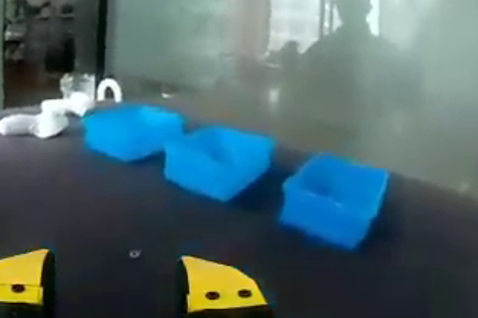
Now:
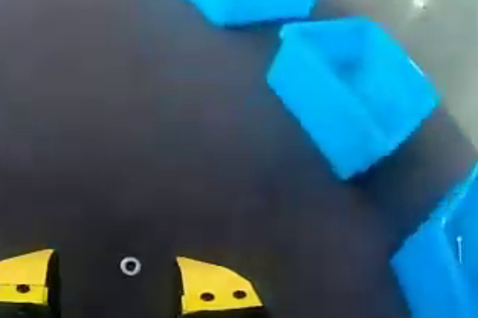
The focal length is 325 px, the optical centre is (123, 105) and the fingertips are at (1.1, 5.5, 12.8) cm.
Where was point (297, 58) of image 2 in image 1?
[176, 155]
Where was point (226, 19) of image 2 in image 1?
[132, 156]
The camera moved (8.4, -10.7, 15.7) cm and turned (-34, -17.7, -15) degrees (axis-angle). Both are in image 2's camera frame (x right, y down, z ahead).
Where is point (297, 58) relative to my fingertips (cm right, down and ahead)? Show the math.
Match in image 1: (176, 155)
Lens distortion: too large to triangulate
Depth by eye ≈ 21.2 cm
Right of the camera ≈ 12.7 cm
Down from the camera ≈ -3.4 cm
From the fingertips = (right, down, depth) - fingertips = (12.7, -3.4, 21.2) - (1.1, 5.5, 12.8) = (11.6, -8.9, 8.4) cm
Between the fingers? no
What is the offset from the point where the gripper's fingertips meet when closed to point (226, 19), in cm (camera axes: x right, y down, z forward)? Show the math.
Match in image 1: (132, 156)
Lens distortion: too large to triangulate
Depth by eye ≈ 28.5 cm
Right of the camera ≈ 9.7 cm
Down from the camera ≈ -8.1 cm
From the fingertips = (right, down, depth) - fingertips = (9.7, -8.1, 28.5) - (1.1, 5.5, 12.8) = (8.6, -13.6, 15.7) cm
Between the fingers? no
